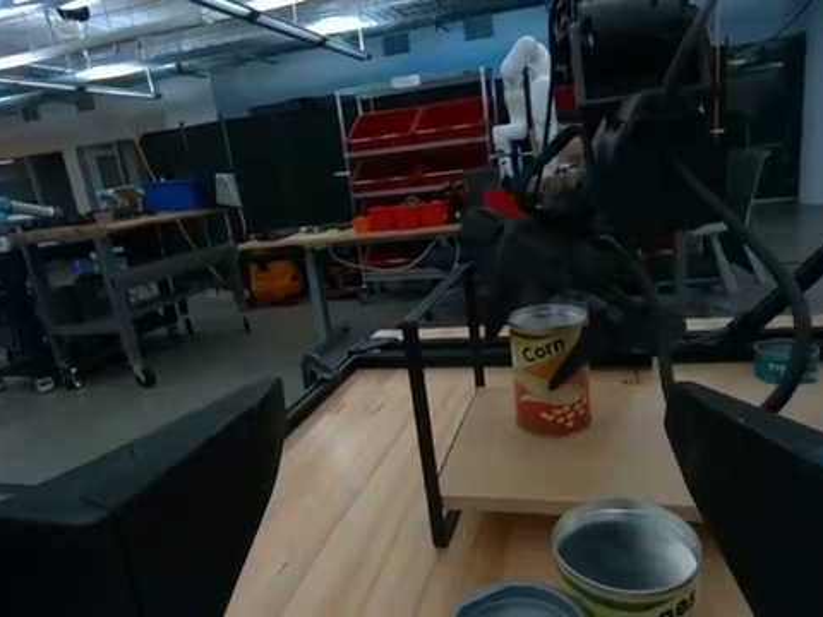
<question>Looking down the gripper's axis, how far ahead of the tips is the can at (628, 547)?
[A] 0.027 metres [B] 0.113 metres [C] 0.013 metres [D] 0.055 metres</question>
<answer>B</answer>
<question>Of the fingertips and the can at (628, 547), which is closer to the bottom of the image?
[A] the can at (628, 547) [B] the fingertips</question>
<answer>A</answer>
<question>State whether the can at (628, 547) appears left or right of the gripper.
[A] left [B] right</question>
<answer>B</answer>
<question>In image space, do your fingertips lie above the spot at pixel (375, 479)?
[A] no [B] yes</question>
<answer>B</answer>
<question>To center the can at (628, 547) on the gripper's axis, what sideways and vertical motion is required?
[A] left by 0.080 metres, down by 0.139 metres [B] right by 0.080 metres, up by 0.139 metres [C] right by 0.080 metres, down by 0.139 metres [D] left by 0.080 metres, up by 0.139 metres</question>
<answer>C</answer>
